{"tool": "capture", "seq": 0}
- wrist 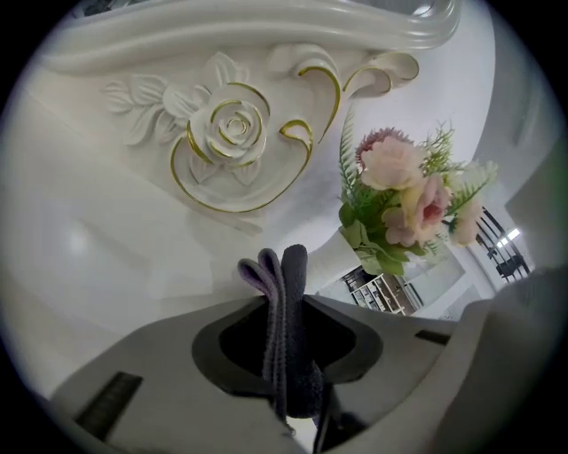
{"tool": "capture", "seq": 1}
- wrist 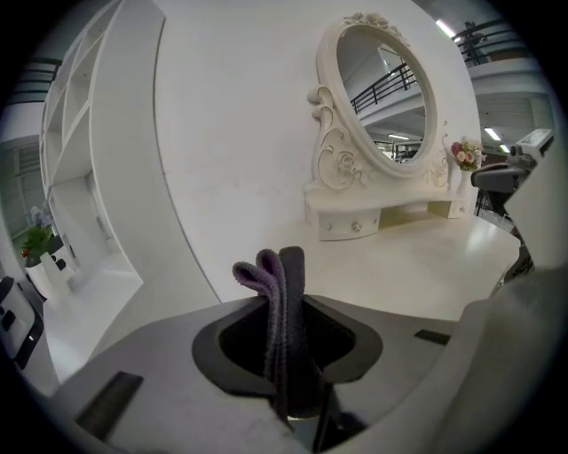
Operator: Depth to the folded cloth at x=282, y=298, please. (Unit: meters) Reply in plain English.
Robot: From the lens, the folded cloth at x=282, y=298 is about 0.094 m away.
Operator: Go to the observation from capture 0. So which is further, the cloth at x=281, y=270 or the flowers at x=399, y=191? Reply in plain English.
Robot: Comparing the flowers at x=399, y=191 and the cloth at x=281, y=270, the more distant object is the cloth.
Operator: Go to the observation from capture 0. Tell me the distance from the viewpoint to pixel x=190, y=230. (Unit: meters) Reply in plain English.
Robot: The estimated depth of pixel x=190, y=230 from the camera is 0.126 m.
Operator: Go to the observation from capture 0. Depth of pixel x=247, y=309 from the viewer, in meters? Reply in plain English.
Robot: As far as I can tell, pixel x=247, y=309 is 0.077 m from the camera.
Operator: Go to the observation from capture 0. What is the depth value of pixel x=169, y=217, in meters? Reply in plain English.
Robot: Pixel x=169, y=217 has a depth from the camera of 0.113 m.
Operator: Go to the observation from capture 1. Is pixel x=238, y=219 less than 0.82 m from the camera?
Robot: yes
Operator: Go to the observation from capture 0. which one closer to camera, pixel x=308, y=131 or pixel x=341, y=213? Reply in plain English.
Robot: Between pixel x=308, y=131 and pixel x=341, y=213, the one that comes first in depth is pixel x=308, y=131.
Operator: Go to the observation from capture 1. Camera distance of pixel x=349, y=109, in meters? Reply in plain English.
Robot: Pixel x=349, y=109 appears at a camera distance of 0.282 m.
